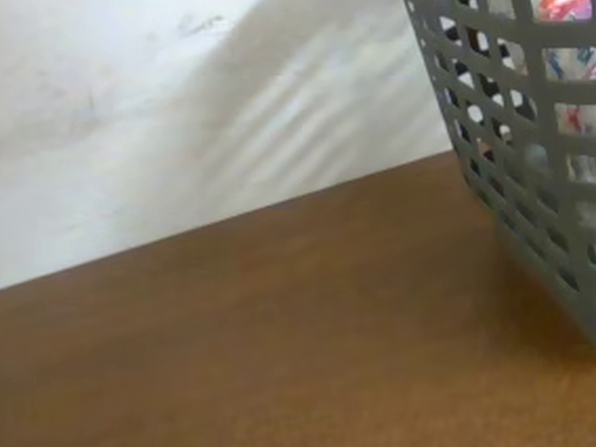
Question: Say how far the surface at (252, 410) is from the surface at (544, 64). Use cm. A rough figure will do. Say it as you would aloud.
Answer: Twenty-five centimetres

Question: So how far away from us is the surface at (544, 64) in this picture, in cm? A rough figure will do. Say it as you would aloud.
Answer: Twenty-five centimetres

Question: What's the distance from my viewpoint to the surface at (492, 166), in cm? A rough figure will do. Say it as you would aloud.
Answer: Thirty-eight centimetres

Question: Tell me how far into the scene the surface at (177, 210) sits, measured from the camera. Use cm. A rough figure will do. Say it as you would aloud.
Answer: Sixty-three centimetres

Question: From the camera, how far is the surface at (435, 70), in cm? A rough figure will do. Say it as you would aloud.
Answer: Forty-one centimetres

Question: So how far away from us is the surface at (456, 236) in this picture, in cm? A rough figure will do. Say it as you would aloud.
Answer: Forty-nine centimetres

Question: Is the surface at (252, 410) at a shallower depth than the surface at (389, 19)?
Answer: Yes

